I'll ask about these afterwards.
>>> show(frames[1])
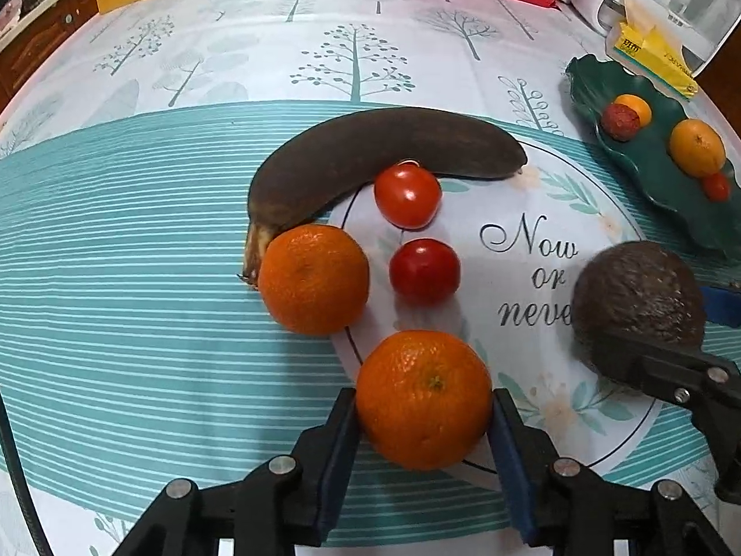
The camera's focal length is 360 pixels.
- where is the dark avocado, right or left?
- Right
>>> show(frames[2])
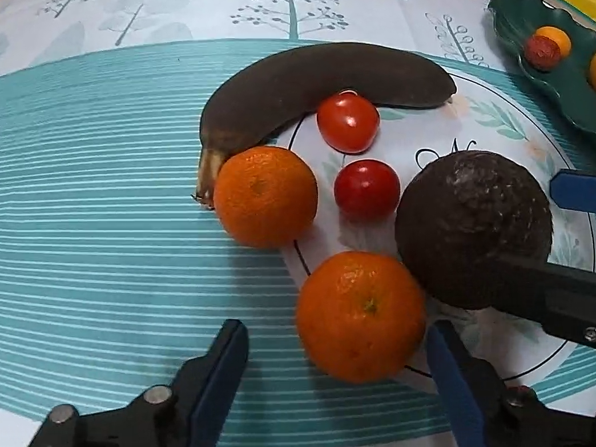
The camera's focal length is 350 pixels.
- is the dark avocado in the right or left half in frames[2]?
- Right
